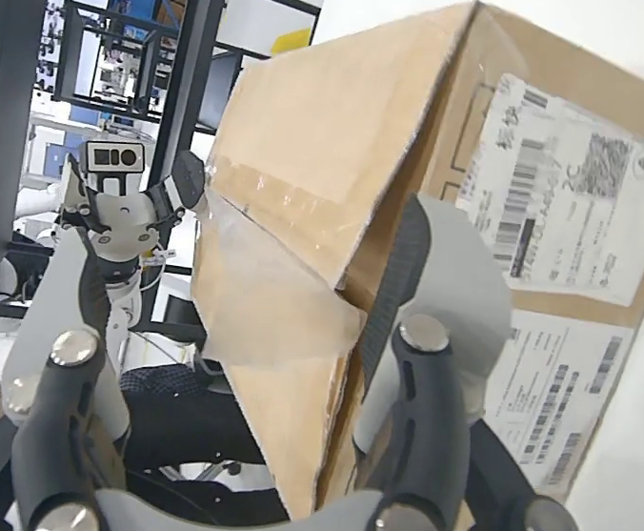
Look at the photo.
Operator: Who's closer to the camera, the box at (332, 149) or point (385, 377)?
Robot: point (385, 377)
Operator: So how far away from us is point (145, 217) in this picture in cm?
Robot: 41.2
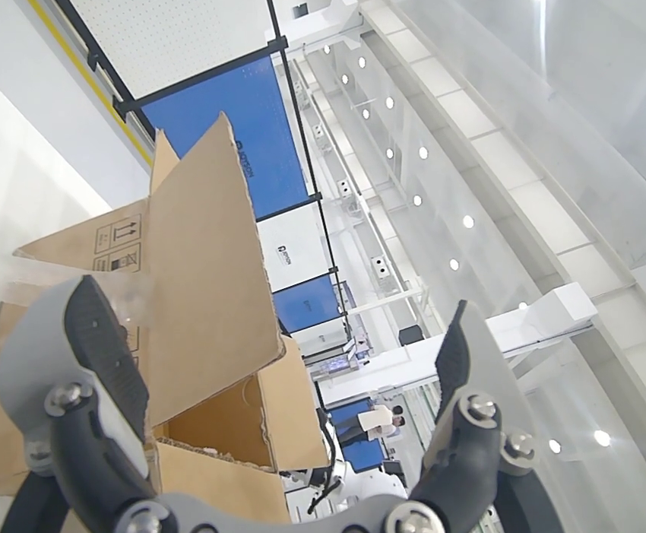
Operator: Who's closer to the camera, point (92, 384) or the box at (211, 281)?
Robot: point (92, 384)
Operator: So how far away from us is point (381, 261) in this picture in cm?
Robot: 723.8
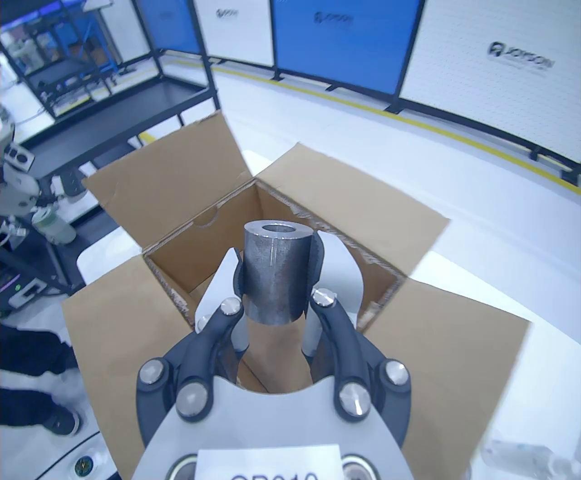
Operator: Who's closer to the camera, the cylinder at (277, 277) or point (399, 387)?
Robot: point (399, 387)
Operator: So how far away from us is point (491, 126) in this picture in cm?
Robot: 161.9
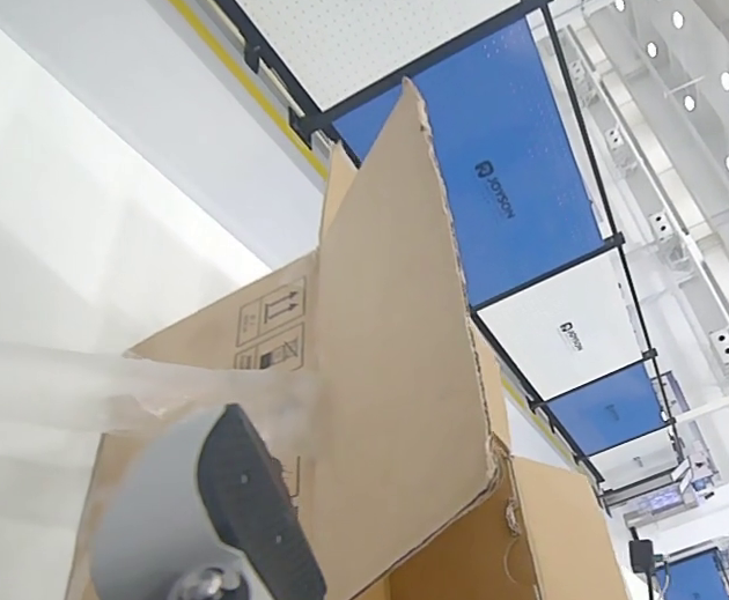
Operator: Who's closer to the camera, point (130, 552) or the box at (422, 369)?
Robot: point (130, 552)
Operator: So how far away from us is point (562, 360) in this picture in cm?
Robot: 392.1
